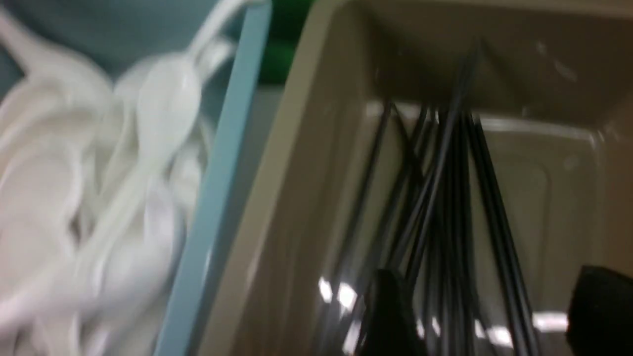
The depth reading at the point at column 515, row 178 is 29.1 centimetres.
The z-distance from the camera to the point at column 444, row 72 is 29.4 centimetres.
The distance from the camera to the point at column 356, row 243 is 28.8 centimetres.
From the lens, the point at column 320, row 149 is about 25.7 centimetres away.
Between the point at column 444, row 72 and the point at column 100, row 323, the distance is 24.8 centimetres.
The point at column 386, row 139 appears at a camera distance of 31.0 centimetres.
